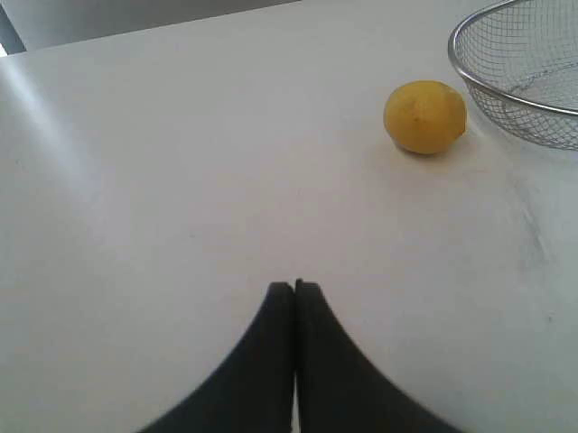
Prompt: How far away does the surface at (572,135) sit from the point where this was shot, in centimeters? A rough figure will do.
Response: Looks like 33 cm.

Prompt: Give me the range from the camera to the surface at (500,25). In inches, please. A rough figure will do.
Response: Its depth is about 17 in.

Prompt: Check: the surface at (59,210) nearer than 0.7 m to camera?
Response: Yes

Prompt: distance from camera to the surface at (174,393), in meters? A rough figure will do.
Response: 0.24 m, roughly.

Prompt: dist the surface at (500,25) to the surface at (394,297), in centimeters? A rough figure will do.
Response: 31 cm

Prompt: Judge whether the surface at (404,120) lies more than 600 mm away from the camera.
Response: No

